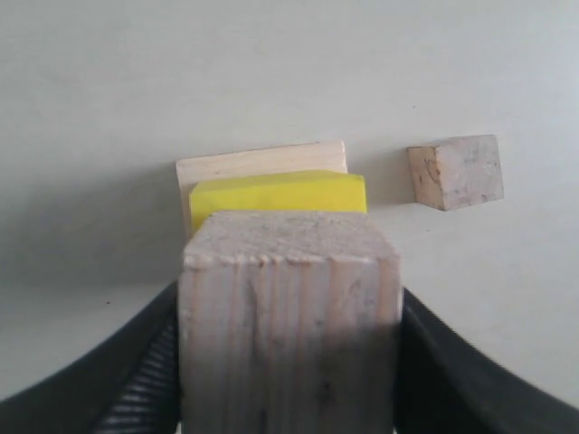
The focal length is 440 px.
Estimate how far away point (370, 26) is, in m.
0.29
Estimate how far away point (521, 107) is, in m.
0.31
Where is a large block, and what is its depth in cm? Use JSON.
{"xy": [290, 294], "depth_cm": 8.8}
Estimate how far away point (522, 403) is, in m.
0.07
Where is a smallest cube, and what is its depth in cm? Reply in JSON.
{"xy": [455, 171], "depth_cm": 26.2}
